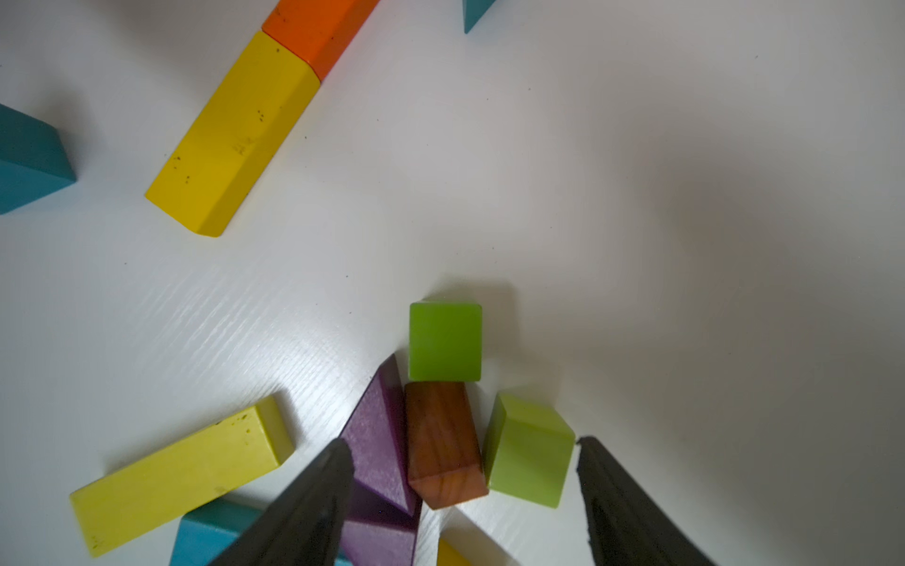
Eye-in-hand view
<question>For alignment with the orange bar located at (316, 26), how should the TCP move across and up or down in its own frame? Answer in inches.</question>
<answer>The alignment correction needed for the orange bar located at (316, 26) in gripper coordinates is 2.8 in left and 4.8 in up.</answer>
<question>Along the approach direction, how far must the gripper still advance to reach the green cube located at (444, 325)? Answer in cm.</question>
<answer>Looks like 4.7 cm.</answer>
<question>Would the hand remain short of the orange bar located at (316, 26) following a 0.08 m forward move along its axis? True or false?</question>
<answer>true</answer>
